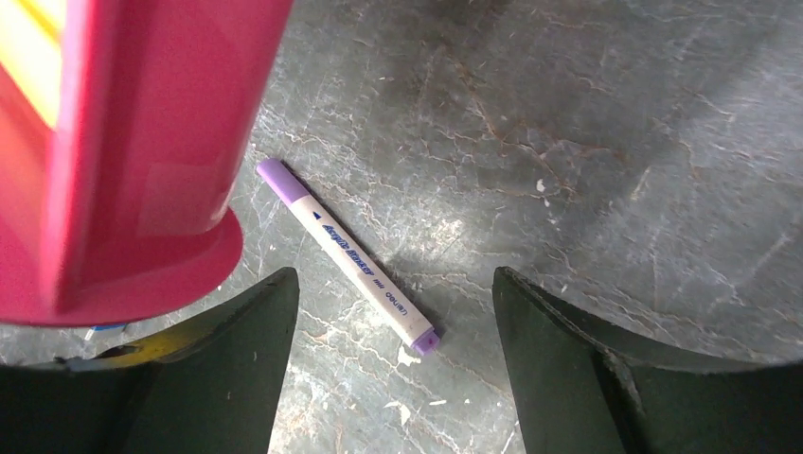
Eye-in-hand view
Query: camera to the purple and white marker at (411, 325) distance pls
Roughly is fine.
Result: 17 cm
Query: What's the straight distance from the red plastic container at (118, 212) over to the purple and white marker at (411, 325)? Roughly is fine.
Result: 13 cm
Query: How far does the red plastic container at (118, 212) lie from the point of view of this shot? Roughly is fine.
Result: 5 cm
